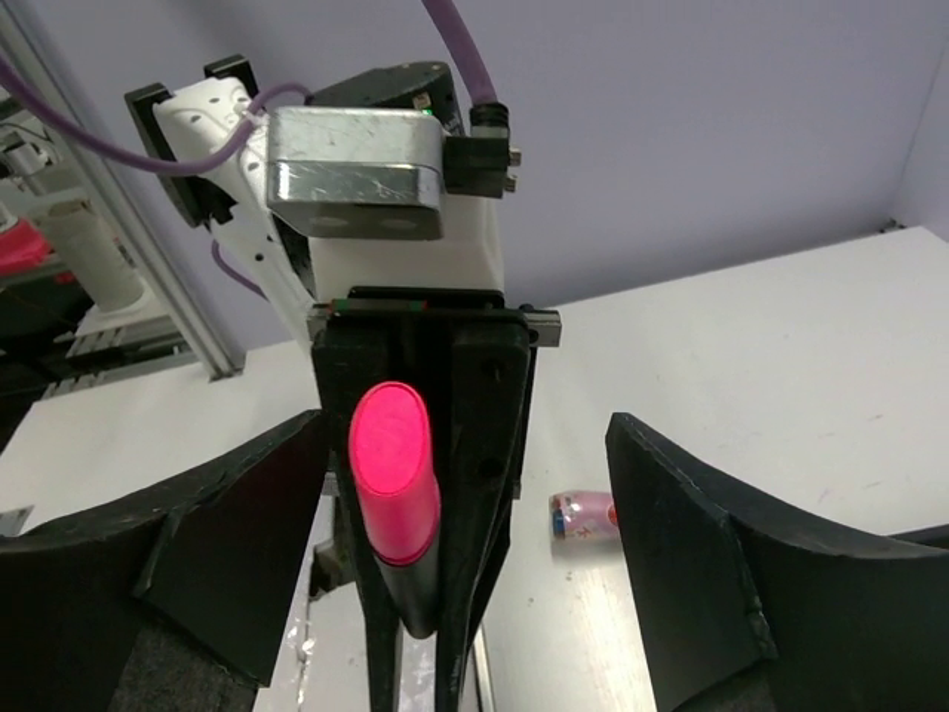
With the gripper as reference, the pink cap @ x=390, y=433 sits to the left.
